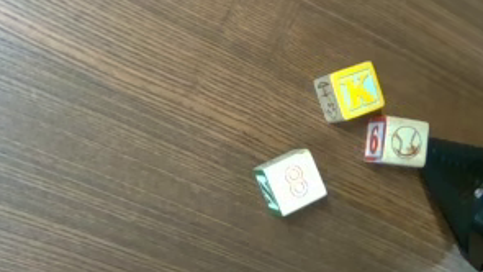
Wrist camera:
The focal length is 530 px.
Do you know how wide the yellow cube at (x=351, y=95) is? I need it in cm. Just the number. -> 3.8
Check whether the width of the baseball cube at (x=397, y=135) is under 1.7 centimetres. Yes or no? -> No
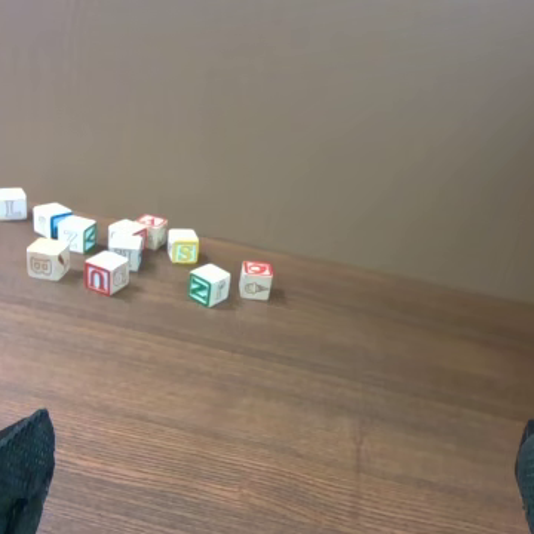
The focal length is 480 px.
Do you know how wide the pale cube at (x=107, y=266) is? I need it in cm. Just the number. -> 3.9
